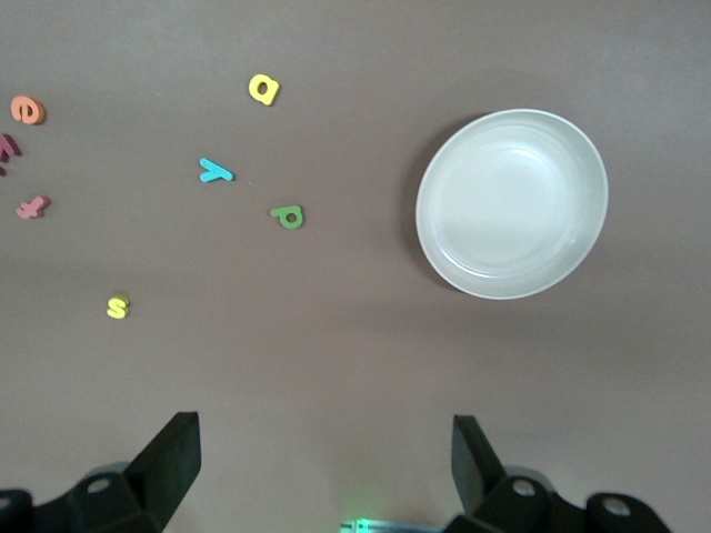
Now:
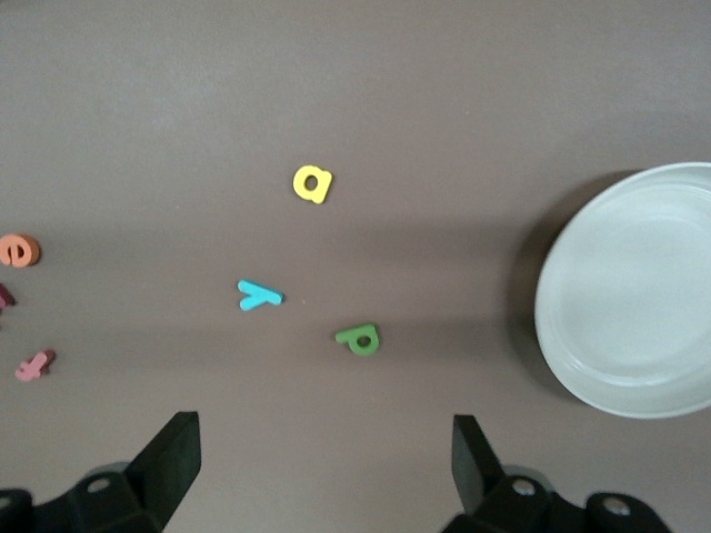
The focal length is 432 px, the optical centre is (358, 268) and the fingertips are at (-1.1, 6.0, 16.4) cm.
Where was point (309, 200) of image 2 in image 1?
[260, 102]
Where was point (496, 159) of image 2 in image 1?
[399, 89]
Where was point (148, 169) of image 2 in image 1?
[138, 59]
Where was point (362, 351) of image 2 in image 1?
[289, 225]
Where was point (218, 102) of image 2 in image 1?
[197, 14]
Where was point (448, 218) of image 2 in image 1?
[362, 130]
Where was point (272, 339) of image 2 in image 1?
[223, 208]
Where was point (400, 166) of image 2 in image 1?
[330, 85]
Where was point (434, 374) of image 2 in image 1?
[343, 252]
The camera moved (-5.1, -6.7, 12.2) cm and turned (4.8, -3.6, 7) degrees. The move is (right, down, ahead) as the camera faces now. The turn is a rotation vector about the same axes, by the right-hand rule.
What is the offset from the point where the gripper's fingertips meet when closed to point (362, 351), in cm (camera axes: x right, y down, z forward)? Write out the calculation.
Same point in image 1: (289, 225)
Lens distortion: small
With the camera's turn undone = (289, 225) rotated by (-4.8, 3.6, -7) degrees = (314, 268)
Parallax in y = 268 − 351 = -83 px
Pixels from centre = 268 − 268 = 0 px
Depth = (focal length × move down − pixels from centre × move ahead) ÷ parallax = (432 × (-6.7) − 0 × 12.2) ÷ (-83) = (-2894.4 − 0) ÷ (-83) = -2894.4 ÷ (-83) = 34.9 cm
Right of the camera = (x − centre x) × depth ÷ focal length = (362 − 358) × 34.9 ÷ 432 = 0.3 cm
Down from the camera = (y − centre y) × depth ÷ focal length = (351 − 268) × 34.9 ÷ 432 = 6.7 cm
Offset = (right, down, depth) − fingertips = (0.3, 6.7, 34.9) − (-1.1, 6.0, 16.4) = (1.4, 0.7, 18.5) cm
Is that point where the fingertips would close? no
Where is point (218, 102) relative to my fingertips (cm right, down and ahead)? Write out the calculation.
Same point in image 1: (197, 14)
Lens distortion: small, but the shift is too small to rely on once the turn is undone
Depth ≈ 30.7 cm
Right of the camera = (x − centre x) × depth ÷ focal length = (218 − 358) × 30.7 ÷ 432 = -9.9 cm
Down from the camera = (y − centre y) × depth ÷ focal length = (102 − 268) × 30.7 ÷ 432 = -11.8 cm
Offset = (right, down, depth) − fingertips = (-9.9, -11.8, 30.7) − (-1.1, 6.0, 16.4) = (-8.8, -17.8, 14.3) cm
Is that point where the fingertips would close? no
